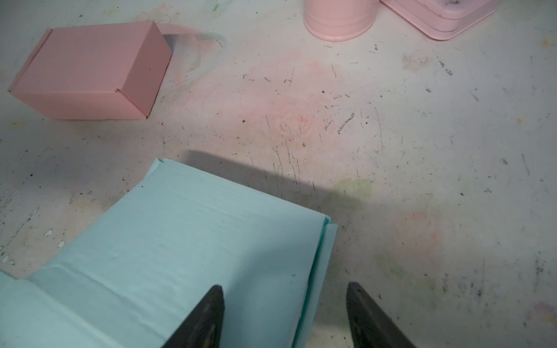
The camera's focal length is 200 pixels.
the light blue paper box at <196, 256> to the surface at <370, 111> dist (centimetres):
20.4
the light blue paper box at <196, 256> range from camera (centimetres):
11.4
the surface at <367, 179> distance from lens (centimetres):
18.4
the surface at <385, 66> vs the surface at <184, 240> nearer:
surface at <184, 240>
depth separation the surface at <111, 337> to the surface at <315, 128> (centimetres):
11.7
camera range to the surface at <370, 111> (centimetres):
20.8
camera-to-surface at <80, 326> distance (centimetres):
9.4
